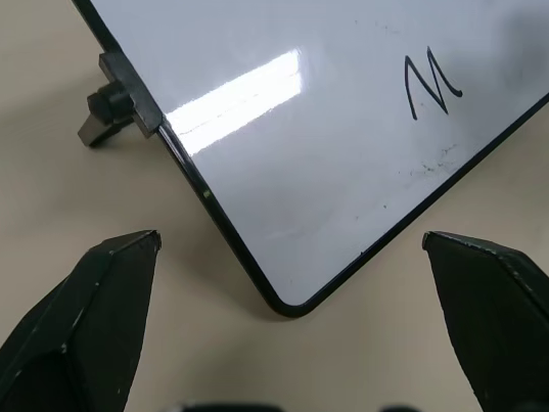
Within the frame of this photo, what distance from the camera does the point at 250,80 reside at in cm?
14.7

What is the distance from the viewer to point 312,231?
0.490 ft

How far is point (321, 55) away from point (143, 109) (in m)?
0.076

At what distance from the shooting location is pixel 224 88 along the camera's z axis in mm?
142

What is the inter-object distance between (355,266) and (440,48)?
0.378 ft

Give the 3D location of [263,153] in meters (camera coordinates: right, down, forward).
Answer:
(-0.004, -0.019, 0.145)

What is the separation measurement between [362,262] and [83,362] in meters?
0.114

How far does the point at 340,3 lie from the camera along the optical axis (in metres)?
0.169

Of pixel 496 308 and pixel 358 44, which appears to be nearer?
pixel 496 308

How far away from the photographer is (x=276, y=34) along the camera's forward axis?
0.503 feet

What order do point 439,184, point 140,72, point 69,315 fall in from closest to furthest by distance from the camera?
point 69,315
point 140,72
point 439,184

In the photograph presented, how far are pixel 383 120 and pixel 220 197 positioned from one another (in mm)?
81

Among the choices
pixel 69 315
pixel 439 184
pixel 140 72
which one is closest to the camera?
pixel 69 315

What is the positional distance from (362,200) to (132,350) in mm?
107

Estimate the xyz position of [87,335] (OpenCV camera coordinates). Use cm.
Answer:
(-3.0, 2.1, 6.2)

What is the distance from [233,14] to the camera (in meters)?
0.147

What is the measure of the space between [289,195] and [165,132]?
4.9cm

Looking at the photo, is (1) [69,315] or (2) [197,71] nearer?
(1) [69,315]

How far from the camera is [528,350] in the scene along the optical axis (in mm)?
68

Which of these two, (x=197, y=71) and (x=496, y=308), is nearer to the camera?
(x=496, y=308)

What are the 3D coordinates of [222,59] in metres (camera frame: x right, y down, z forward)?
(-0.019, -0.052, 0.143)

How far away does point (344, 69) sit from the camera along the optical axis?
165mm

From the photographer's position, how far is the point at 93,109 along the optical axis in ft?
0.392
